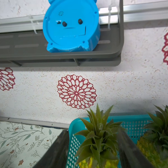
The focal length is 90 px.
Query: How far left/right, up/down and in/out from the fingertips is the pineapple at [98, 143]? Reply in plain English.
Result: 8 millimetres to the right, 85 millimetres down and 47 millimetres forward from the fingertips.
